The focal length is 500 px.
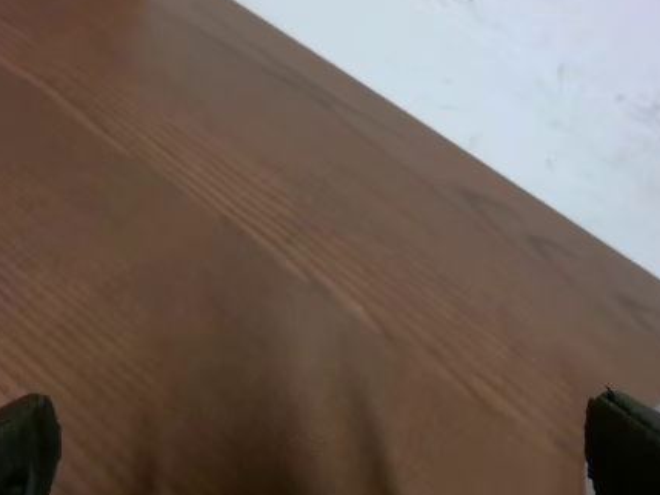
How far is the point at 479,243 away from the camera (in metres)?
0.47

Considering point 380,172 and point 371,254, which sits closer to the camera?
point 371,254

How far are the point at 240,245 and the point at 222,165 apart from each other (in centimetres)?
8.7

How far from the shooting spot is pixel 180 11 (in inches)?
22.16

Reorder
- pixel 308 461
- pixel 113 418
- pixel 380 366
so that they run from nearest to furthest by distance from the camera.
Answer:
pixel 113 418 → pixel 308 461 → pixel 380 366

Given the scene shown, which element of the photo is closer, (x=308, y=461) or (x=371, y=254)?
(x=308, y=461)

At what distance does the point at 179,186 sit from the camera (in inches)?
14.21

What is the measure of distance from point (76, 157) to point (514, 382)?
345mm

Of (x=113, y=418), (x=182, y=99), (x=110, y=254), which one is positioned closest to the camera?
(x=113, y=418)

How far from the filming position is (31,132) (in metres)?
0.34

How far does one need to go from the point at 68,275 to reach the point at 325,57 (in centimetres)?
46.2

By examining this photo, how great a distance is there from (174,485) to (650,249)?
1.862ft

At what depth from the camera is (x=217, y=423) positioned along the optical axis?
0.25 metres

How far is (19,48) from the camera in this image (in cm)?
39.8

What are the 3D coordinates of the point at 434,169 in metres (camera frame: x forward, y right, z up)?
(0.542, 0.114, 0.085)

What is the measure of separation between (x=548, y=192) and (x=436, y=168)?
15.0cm

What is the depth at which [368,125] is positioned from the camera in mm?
552

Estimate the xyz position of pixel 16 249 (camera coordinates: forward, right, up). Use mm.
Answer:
(273, -171, -1)

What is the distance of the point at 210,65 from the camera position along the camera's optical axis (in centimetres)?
50.3

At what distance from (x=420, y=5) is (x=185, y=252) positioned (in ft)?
1.34

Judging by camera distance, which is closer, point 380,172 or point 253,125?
point 253,125

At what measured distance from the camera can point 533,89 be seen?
21.19 inches

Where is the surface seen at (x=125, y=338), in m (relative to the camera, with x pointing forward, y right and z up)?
(0.263, -0.107, -0.048)
